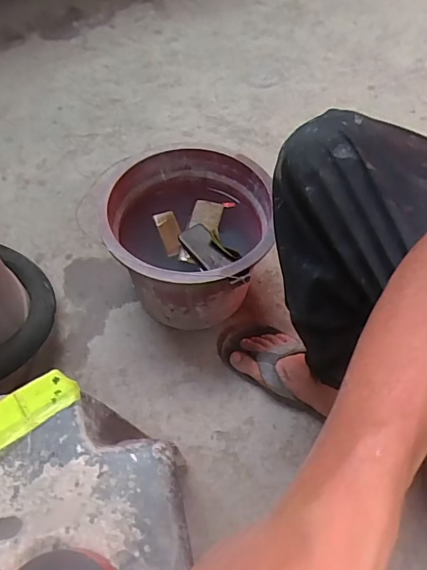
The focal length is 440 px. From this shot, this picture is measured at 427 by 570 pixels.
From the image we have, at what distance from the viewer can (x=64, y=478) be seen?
11.69 inches

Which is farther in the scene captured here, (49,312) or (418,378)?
(49,312)

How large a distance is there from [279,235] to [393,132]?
148mm

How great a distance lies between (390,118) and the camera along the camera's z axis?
3.683ft

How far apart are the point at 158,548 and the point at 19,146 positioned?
942 millimetres

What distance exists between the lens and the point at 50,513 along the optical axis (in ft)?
0.956

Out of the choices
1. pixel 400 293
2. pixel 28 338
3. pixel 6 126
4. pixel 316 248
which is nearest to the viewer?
pixel 400 293

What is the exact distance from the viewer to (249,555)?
200 mm

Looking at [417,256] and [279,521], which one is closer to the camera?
[279,521]

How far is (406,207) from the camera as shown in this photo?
38.6cm

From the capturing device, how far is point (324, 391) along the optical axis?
66.9 cm

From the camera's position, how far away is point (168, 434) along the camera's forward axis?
27.42 inches

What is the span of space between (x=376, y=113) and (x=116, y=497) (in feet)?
3.668

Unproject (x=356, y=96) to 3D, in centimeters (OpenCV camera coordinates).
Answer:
(37.1, -49.0, 115.5)

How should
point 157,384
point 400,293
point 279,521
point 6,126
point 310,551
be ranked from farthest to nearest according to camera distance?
point 6,126 → point 157,384 → point 400,293 → point 279,521 → point 310,551

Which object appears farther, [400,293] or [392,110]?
[392,110]

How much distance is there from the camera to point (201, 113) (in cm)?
108.4

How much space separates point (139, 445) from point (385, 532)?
6.86 inches

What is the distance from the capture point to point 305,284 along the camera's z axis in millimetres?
466

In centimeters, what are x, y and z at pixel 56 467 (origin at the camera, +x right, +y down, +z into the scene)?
(-10.6, 12.3, 30.0)

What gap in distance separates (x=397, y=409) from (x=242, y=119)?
38.75 inches

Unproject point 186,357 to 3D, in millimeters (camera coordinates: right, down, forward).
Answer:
(-46, 126, 771)

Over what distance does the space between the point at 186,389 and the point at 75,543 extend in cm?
45.6
